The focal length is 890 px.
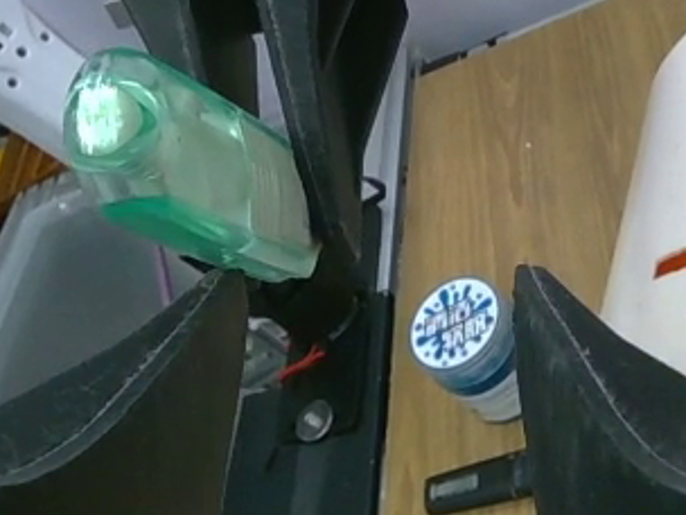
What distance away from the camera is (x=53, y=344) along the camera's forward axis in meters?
0.916

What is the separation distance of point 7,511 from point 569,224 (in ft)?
1.853

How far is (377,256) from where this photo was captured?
2.252 ft

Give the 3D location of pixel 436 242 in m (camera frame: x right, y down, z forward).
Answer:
(0.071, -0.012, 0.669)

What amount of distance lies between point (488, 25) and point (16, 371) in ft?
1.899

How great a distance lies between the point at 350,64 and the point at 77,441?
0.131 metres

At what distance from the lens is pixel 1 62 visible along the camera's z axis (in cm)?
49.9

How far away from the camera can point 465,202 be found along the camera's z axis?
2.209 feet

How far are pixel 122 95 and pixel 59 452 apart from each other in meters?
0.043

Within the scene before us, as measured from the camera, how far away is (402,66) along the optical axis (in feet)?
2.629

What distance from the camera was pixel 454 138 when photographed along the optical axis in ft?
2.366

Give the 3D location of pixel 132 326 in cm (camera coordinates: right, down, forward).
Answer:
(-19.4, 6.2, 84.9)

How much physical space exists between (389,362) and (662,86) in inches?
14.04

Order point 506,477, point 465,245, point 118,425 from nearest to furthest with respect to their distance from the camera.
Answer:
1. point 118,425
2. point 506,477
3. point 465,245

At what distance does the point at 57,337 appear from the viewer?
918 mm

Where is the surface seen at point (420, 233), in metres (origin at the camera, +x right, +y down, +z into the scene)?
(0.061, -0.019, 0.684)

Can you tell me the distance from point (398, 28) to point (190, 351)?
121mm

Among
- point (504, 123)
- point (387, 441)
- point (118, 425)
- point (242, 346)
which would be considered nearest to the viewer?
point (118, 425)

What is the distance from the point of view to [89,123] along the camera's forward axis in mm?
103

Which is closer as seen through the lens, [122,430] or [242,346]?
[122,430]

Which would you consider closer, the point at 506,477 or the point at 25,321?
the point at 506,477

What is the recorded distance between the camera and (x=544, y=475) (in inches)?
4.53

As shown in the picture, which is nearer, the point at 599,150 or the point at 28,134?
the point at 28,134
